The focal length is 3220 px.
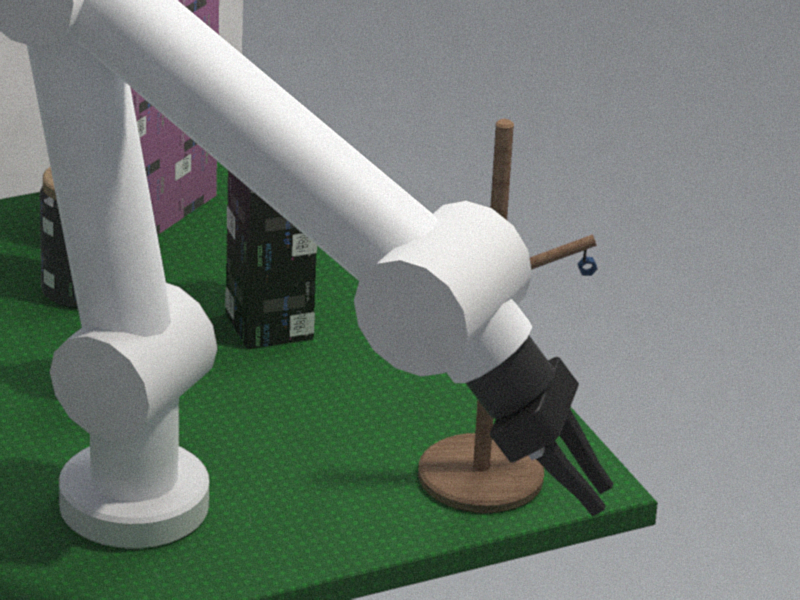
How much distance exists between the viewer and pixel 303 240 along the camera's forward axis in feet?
10.601

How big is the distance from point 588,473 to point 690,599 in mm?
1754

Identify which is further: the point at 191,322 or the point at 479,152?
the point at 479,152

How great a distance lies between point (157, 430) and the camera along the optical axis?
116.01 inches

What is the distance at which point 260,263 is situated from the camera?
322.7cm

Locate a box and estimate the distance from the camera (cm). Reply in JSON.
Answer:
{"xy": [267, 272], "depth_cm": 323.6}

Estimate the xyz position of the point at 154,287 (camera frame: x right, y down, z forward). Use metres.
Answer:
(-0.220, -0.011, 2.889)

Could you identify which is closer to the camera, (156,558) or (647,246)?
(156,558)

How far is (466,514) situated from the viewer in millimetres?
3046

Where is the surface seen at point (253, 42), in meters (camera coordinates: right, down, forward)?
(-0.267, -0.469, 5.864)

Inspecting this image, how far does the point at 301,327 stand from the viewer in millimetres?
3285

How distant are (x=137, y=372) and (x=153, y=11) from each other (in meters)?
0.343

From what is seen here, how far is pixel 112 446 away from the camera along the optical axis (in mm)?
2953

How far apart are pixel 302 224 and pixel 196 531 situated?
430 millimetres

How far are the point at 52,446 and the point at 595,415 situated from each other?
6.090 feet

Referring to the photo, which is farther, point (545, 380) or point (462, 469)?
point (462, 469)

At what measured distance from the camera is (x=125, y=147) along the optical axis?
282.6 centimetres

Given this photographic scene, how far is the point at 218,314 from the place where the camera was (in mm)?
3332
